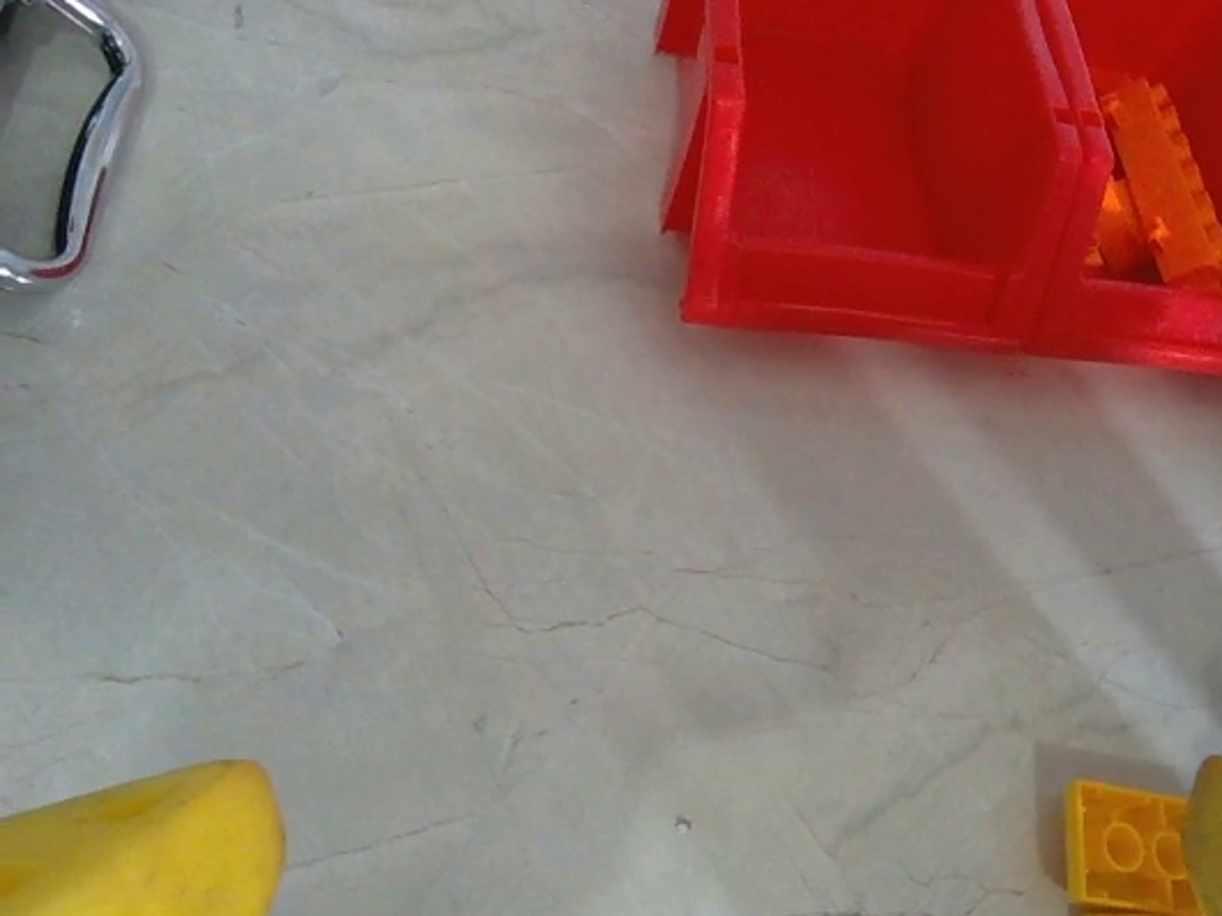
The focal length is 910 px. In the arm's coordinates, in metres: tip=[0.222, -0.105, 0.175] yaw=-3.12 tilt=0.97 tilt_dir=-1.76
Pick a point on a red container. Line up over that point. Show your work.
Red container: at (891, 164)
Going straight down, the gripper lands at: (542, 889)
Offset right in the picture ≈ 0.116 m
Offset up in the picture ≈ 0.266 m
Picture right, in the arm's axes = (cos(yaw), sin(yaw)) = (cos(-3.12), sin(-3.12)) = (-1.000, -0.022)
Picture up, in the arm's axes = (-sin(yaw), cos(yaw)) = (0.022, -1.000)
Move = offset right · picture right + offset up · picture up = 0.116 · (-1.000, -0.022) + 0.266 · (0.022, -1.000) = (-0.110, -0.269) m
Target = tip + move = (0.222, -0.105) + (-0.110, -0.269) = (0.112, -0.374) m
Distance to move = √((-0.110)² + (-0.269)²) = 0.291 m
Already lined up (within 0.02 m)? 0.291 ≥ 0.02, so no
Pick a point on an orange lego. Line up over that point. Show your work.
Orange lego: at (1128, 866)
Going straight down, the gripper lands at: (542, 889)
Offset right in the picture ≈ 0.158 m
Offset up in the picture ≈ 0.005 m
Picture right, in the arm's axes = (cos(yaw), sin(yaw)) = (cos(-3.12), sin(-3.12)) = (-1.000, -0.022)
Picture up, in the arm's axes = (-sin(yaw), cos(yaw)) = (0.022, -1.000)
Move = offset right · picture right + offset up · picture up = 0.158 · (-1.000, -0.022) + 0.005 · (0.022, -1.000) = (-0.158, -0.008) m
Target = tip + move = (0.222, -0.105) + (-0.158, -0.008) = (0.064, -0.113) m
Distance to move = √((-0.158)² + (-0.008)²) = 0.158 m
Already lined up (within 0.02 m)? 0.158 ≥ 0.02, so no
